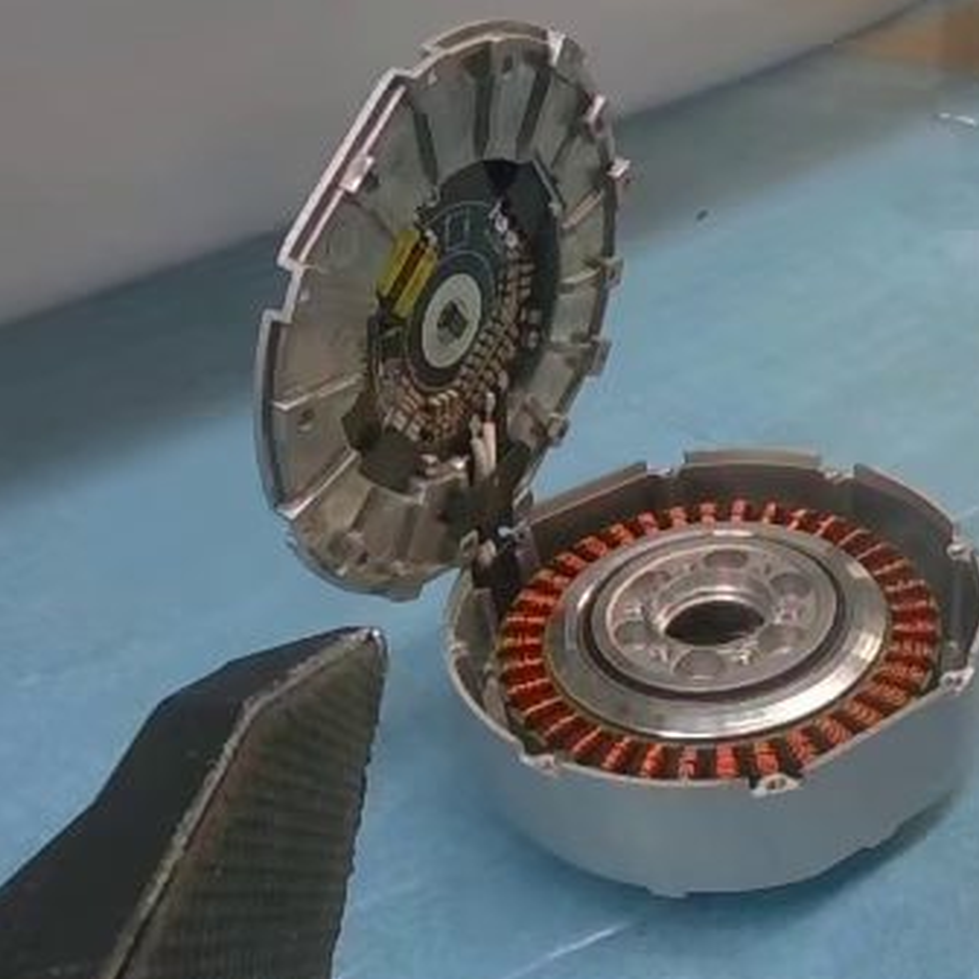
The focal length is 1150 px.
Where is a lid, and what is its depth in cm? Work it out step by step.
Location: (429, 351)
Opposite edges: (305, 557), (578, 52)
Size in pixels = sqrt((578 - 305)**2 + (557 - 52)**2) = 574 px
True size ~ 8.9 cm
Distance = focal length * true size / size in pixels = 1150 * 8.9 / 574 = 17.8 cm
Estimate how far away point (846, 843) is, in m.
0.184
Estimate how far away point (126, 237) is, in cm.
46.4
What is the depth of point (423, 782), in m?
0.225
